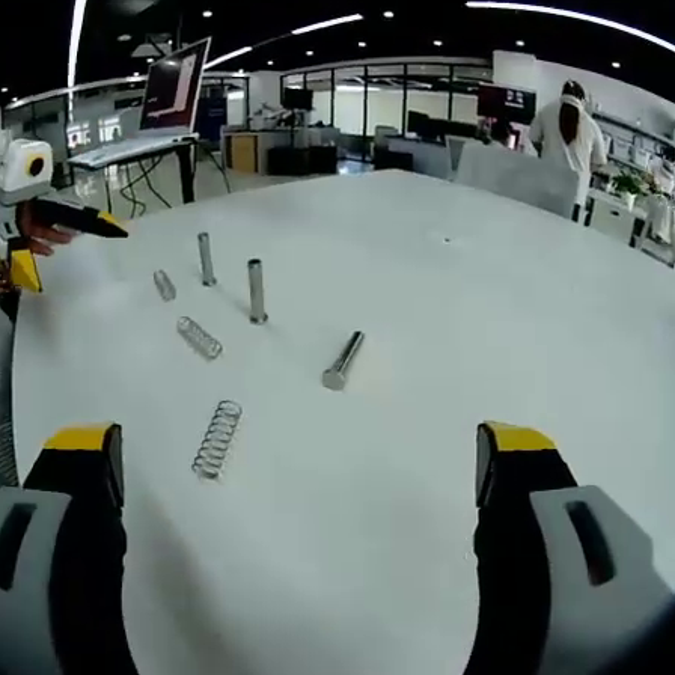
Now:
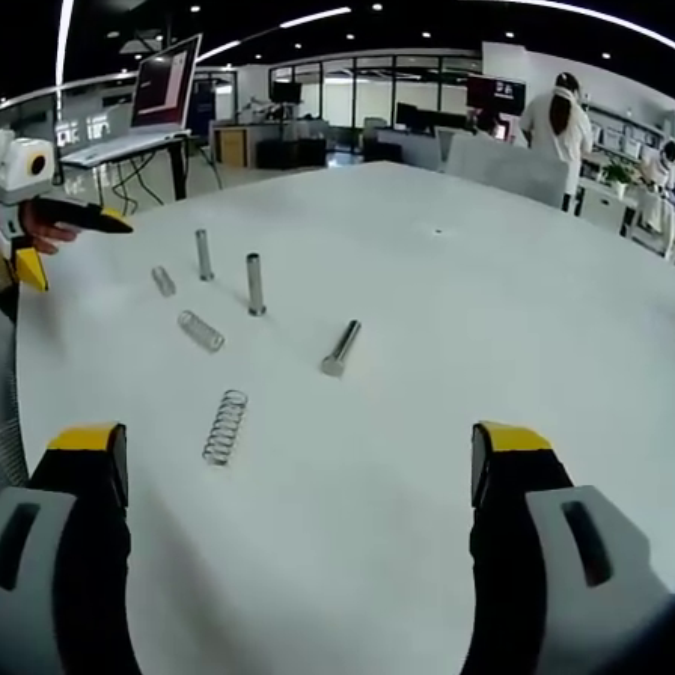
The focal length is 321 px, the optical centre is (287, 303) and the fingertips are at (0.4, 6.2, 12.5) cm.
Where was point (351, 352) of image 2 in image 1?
[353, 364]
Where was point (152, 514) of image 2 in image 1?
[147, 518]
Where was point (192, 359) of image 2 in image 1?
[189, 365]
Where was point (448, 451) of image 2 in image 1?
[452, 460]
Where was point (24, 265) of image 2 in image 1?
[19, 266]
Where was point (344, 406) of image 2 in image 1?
[345, 417]
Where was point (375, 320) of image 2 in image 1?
[381, 329]
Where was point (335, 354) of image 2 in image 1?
[336, 367]
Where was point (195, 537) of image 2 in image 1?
[190, 540]
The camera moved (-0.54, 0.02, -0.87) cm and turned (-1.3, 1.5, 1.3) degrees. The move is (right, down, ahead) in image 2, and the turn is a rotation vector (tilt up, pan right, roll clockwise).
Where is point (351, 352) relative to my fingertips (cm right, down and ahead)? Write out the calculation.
Match in image 1: (353, 364)
Lens distortion: small
With the camera's turn undone = (353, 364) rotated by (1.3, -1.5, -1.3) degrees = (345, 355)
Parallax in x = 345 - 351 = -6 px, too small to triangulate
Depth by eye ~ 27.6 cm
Right of the camera = (x - centre x) * depth / focal length = (351 - 287) * 27.6 / 321 = 5.5 cm
Down from the camera = (y - centre y) * depth / focal length = (352 - 303) * 27.6 / 321 = 4.2 cm
From the fingertips = (right, down, depth) - fingertips = (5.5, 4.2, 27.6) - (0.4, 6.2, 12.5) = (5.1, -2.0, 15.1) cm
Between the fingers? no
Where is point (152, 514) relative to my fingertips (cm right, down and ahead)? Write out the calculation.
Match in image 1: (147, 518)
Lens distortion: too large to triangulate
Depth by eye ~ 14.2 cm
Right of the camera ~ -7.7 cm
Down from the camera ~ 12.1 cm
From the fingertips = (right, down, depth) - fingertips = (-7.7, 12.1, 14.2) - (0.4, 6.2, 12.5) = (-8.1, 5.9, 1.7) cm
Between the fingers? no
